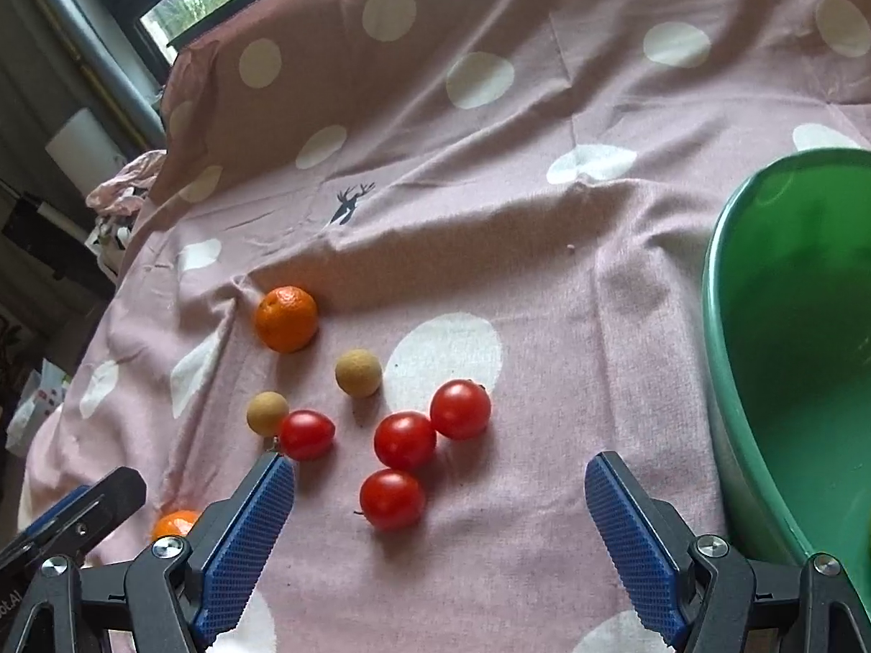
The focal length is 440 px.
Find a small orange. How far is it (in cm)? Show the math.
Position in the image: (287, 313)
Endpoints: (266, 346), (307, 292)
Span in pixels = √((307 - 266)² + (346 - 292)²) = 68 px
True span ≈ 4.4 cm
Distance = focal length × true span / span in pixels = 440 × 4.4 / 68 = 28.5 cm
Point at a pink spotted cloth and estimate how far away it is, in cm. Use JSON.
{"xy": [490, 138], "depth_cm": 32.6}
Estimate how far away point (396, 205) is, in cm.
30.7
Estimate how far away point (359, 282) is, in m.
0.286
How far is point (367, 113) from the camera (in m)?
0.448
